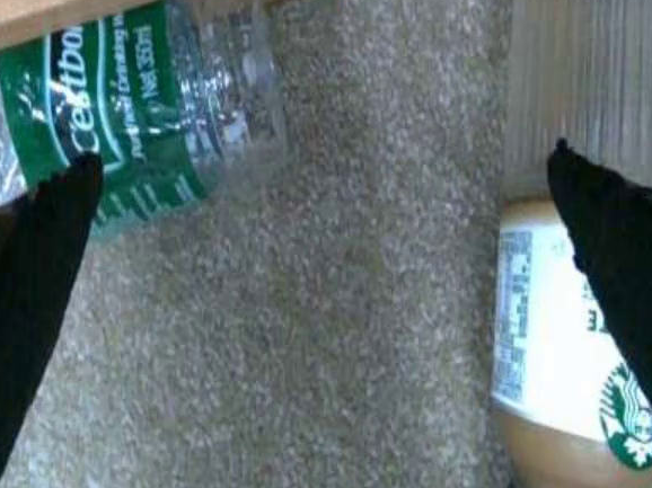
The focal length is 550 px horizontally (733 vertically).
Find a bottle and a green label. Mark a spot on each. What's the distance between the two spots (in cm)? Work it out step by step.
Bottle: at (165, 87), depth: about 16.5 cm
Green label: at (89, 87), depth: about 16.6 cm
Gap across the image: about 2.3 cm
Depth gap = 16.6 - 16.5 = 0.1 cm
Straight-line distance = sqrt(gap across the image^2 + depth gap^2) = sqrt(2.3^2 + 0.1^2) = 2.3 cm
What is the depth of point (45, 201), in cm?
10.4
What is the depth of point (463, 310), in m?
0.213
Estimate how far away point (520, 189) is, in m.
0.186
